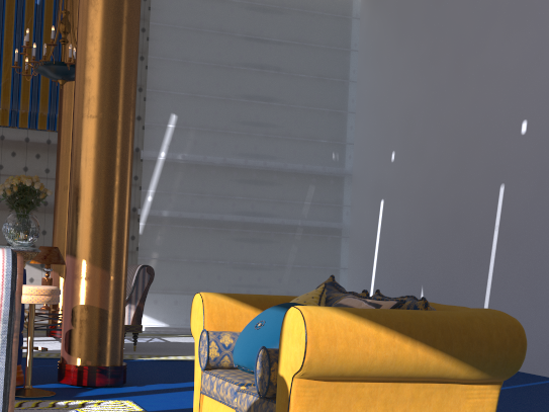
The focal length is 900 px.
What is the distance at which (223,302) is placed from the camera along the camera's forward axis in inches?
193

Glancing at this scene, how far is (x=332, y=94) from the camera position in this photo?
14529mm

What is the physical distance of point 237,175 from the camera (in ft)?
45.6

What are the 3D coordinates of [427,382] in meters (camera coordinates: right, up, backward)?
(0.63, -0.72, -3.67)

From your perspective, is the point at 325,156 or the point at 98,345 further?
the point at 325,156

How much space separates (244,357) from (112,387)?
3059 millimetres

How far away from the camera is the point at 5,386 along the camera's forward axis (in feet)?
8.27

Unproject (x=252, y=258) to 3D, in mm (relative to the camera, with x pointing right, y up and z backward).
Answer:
(-347, -818, -13902)

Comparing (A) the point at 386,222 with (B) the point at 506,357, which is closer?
(B) the point at 506,357

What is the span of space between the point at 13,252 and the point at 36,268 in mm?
10730

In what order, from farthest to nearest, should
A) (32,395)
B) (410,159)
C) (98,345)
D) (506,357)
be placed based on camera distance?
1. (410,159)
2. (98,345)
3. (32,395)
4. (506,357)

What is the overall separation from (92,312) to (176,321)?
6610mm

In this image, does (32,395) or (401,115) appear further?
(401,115)

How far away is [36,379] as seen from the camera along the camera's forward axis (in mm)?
7198

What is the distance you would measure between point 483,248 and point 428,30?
3.40 meters

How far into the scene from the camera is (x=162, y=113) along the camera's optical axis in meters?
13.5

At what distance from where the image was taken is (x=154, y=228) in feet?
43.9

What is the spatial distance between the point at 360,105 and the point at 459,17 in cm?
287

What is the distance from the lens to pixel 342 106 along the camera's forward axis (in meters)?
14.6

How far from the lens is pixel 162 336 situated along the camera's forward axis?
40.6 ft

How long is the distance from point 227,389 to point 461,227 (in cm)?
768

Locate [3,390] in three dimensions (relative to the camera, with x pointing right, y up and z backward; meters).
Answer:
(-0.78, -0.53, -2.52)

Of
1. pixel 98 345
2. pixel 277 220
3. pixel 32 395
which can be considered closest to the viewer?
pixel 32 395
